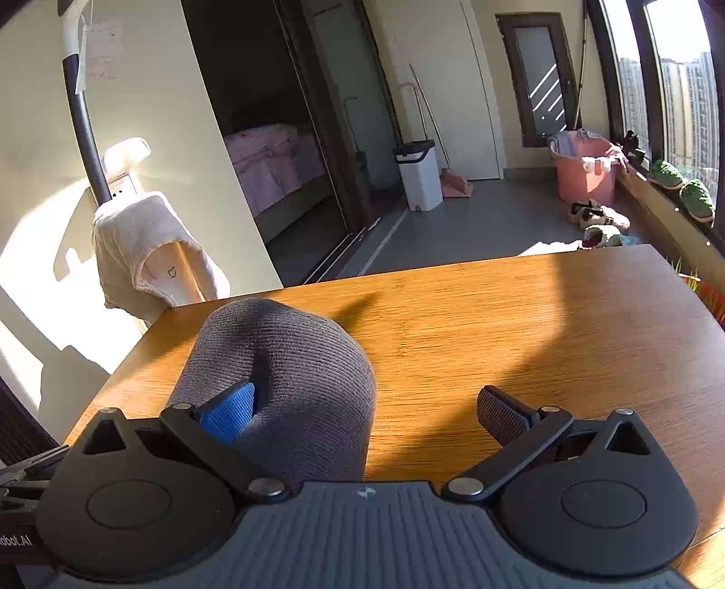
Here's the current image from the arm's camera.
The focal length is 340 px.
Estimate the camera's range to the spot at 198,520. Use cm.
Somewhere near 4.3cm.
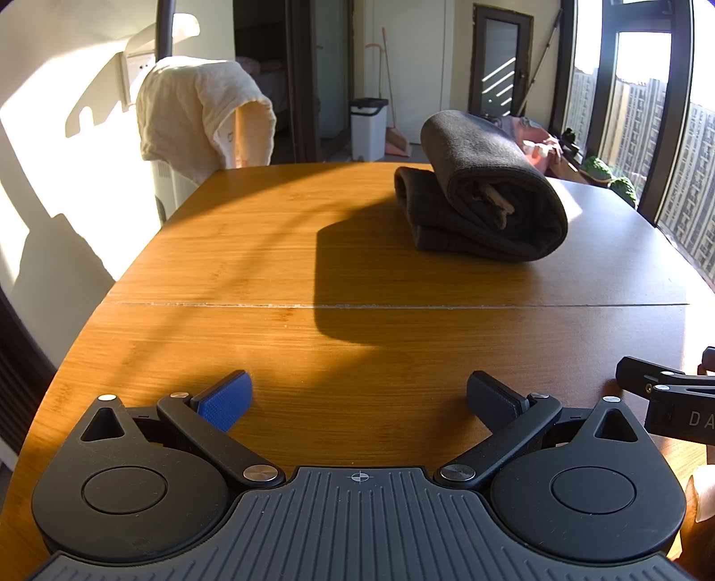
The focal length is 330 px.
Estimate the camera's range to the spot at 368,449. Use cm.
Somewhere near 13.3cm.
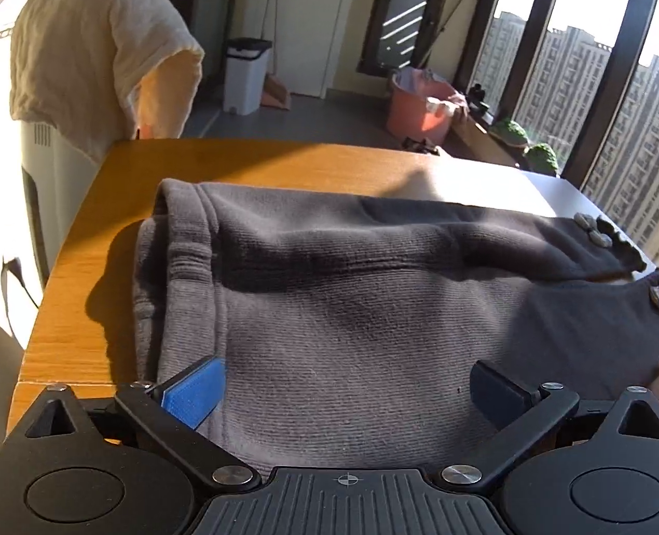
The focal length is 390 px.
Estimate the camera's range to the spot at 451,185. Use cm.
Somewhere near 37.8cm.
